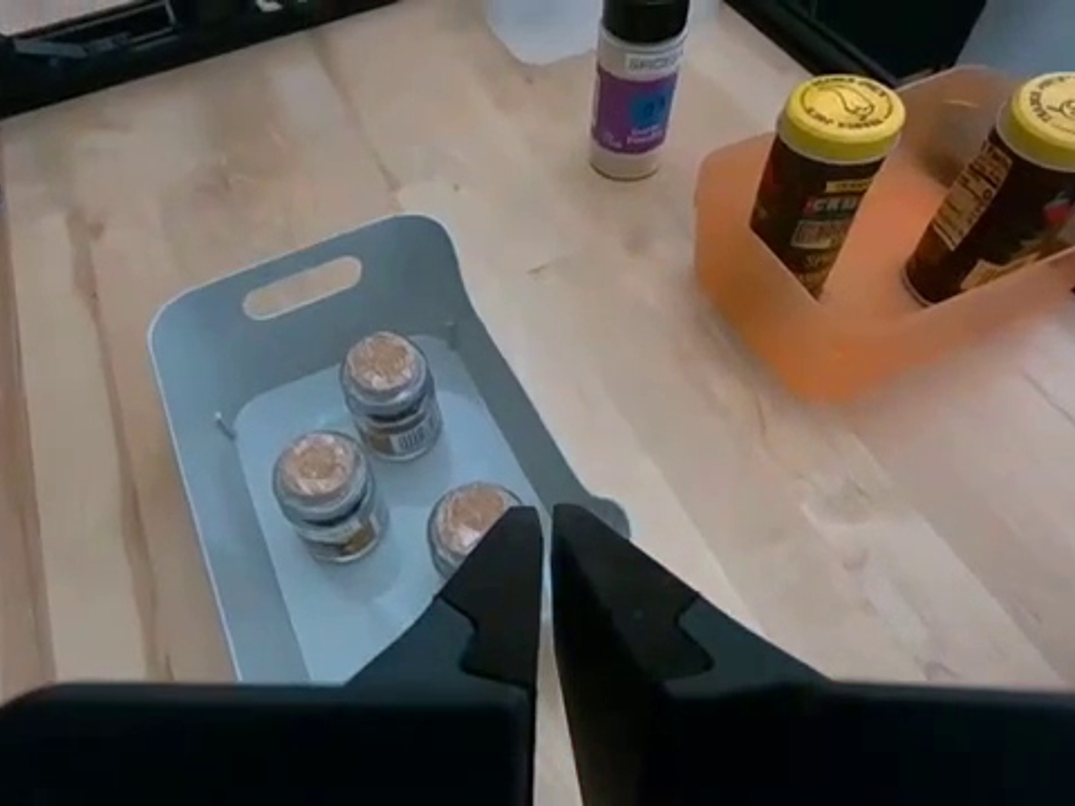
Measure the width of the small spice jar @ <386, 379> from the image.
1: 38 millimeters
2: 25 millimeters
1

What is the depth value of the small spice jar @ <386, 379>?
1: 306 millimeters
2: 561 millimeters
3: 167 millimeters
1

